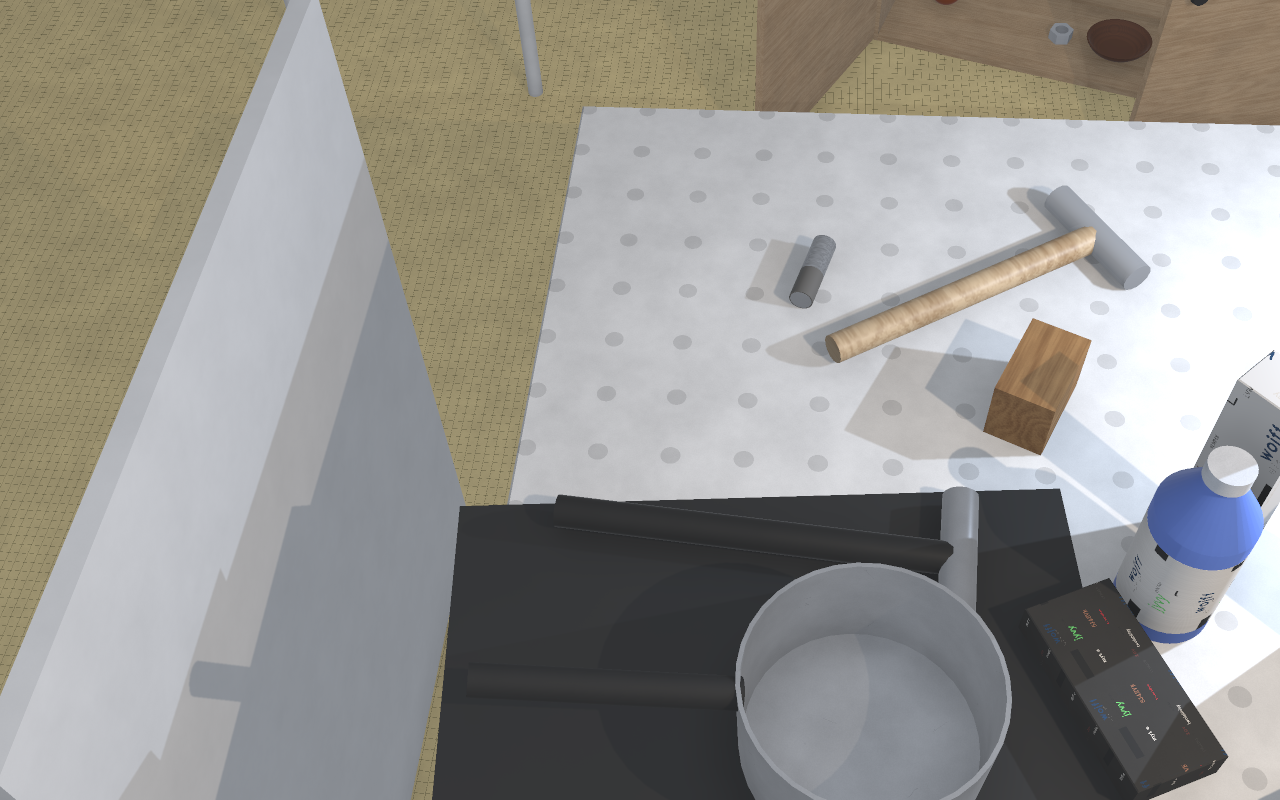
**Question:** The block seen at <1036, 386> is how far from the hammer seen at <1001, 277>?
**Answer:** 14.6 cm

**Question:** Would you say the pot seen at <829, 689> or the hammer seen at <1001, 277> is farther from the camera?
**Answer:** the hammer

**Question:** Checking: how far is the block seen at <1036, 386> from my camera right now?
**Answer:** 100.5 cm

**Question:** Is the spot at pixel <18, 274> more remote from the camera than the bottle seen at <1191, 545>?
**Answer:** yes

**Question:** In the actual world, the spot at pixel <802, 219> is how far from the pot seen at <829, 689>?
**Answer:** 45.9 cm

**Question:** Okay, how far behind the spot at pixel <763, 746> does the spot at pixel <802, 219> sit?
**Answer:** 30.2 cm

